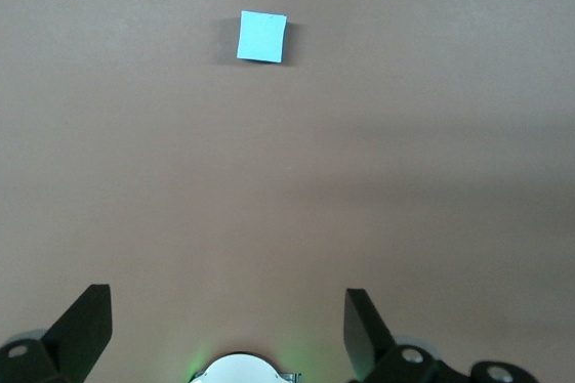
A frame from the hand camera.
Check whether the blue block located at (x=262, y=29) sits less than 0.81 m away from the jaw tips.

yes

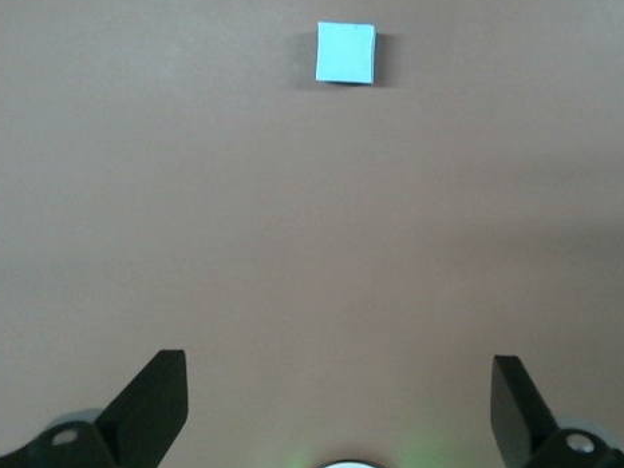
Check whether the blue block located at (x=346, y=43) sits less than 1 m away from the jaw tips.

yes

